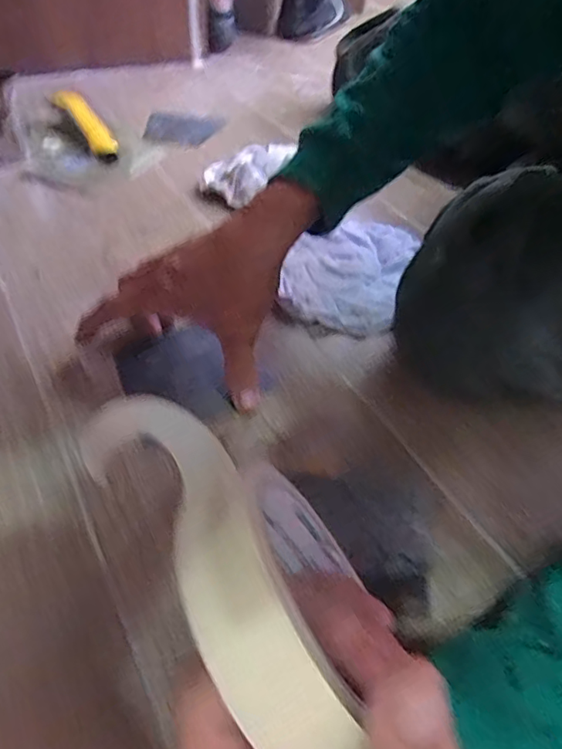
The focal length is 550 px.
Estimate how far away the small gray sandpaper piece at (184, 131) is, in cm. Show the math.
Endpoints: (146, 122), (221, 129)
Real span ≈ 10.2 cm
Apparent span = sqrt((221 - 146)^2 + (129 - 122)^2) = 75 px
Depth = focal length * real span / apparent span = 550 * 10.2 / 75 = 74.8 cm
